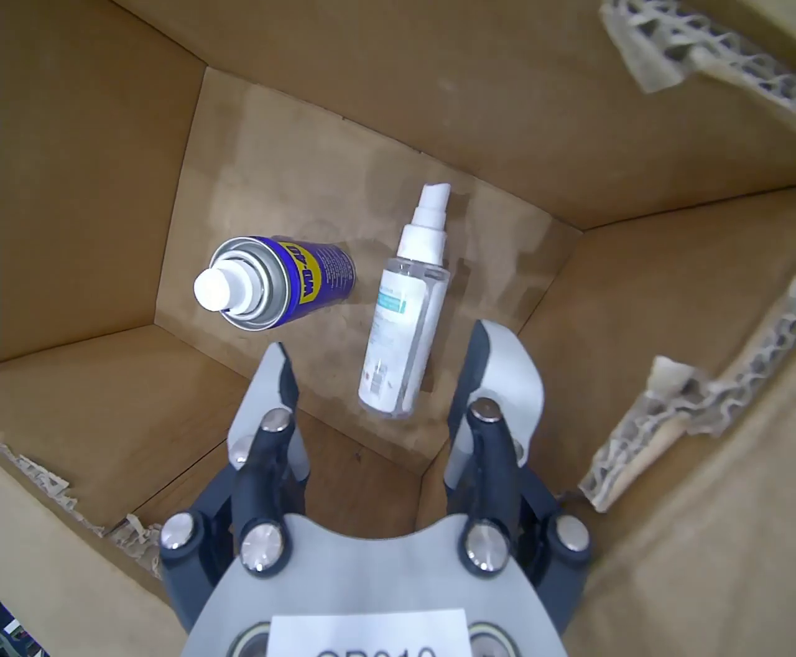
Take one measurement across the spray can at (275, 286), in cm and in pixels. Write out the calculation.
Actual span ≈ 4.3 cm
Edge pixels: (275, 237), (275, 327)
Span in pixels = 327 - 237 = 90 px
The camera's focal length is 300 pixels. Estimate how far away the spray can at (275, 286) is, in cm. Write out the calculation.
Distance = focal length · actual span / span in pixels = 300 · 4.3 / 90 = 14.3 cm
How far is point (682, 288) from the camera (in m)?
0.10
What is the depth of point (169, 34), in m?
0.17
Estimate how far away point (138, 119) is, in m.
0.19
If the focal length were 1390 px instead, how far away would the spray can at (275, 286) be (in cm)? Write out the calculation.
Distance = focal length · actual span / span in pixels = 1390 · 4.3 / 90 = 66.4 cm
